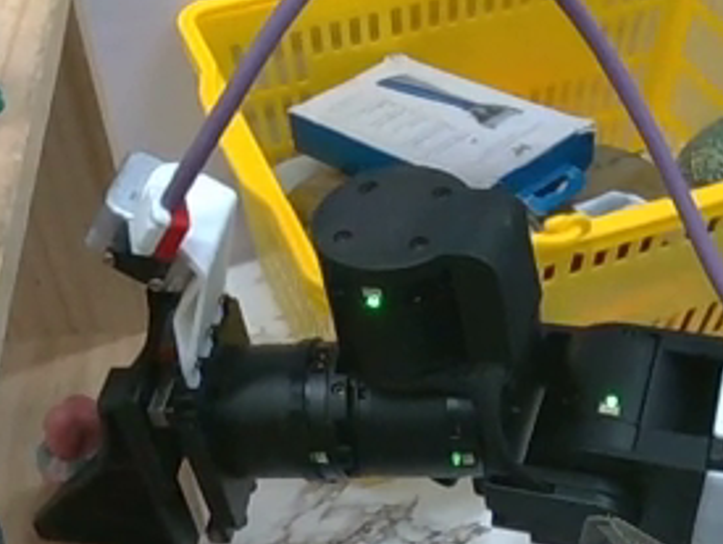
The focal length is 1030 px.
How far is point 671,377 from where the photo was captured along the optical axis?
37.4 centimetres

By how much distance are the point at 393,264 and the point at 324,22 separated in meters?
0.496

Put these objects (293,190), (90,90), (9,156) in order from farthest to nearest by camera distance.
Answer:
1. (293,190)
2. (90,90)
3. (9,156)

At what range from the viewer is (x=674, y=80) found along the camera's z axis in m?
0.942

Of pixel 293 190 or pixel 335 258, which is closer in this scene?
pixel 335 258

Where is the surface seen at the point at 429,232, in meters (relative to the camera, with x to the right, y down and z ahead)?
(0.023, -0.012, 0.348)

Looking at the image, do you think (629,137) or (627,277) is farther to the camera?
(629,137)

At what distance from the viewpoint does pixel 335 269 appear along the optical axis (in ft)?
1.145

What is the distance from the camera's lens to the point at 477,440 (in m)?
0.380

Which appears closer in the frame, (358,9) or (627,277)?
(627,277)

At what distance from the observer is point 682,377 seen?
37.4cm

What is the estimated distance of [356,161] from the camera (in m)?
0.739

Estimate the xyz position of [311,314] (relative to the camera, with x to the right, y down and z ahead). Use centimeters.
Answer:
(-3.2, 2.8, 65.5)

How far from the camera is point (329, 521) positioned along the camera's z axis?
725mm

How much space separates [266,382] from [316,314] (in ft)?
0.720

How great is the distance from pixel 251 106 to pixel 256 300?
0.167 metres

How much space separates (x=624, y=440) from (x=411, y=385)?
0.256 ft

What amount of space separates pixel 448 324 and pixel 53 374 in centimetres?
27.4

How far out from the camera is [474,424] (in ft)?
1.241

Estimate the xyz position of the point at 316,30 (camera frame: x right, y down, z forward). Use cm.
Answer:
(-3.4, -17.8, 79.9)

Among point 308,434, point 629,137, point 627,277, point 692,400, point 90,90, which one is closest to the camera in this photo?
point 692,400

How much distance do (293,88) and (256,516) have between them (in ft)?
1.084

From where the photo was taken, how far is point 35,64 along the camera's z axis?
37.4cm
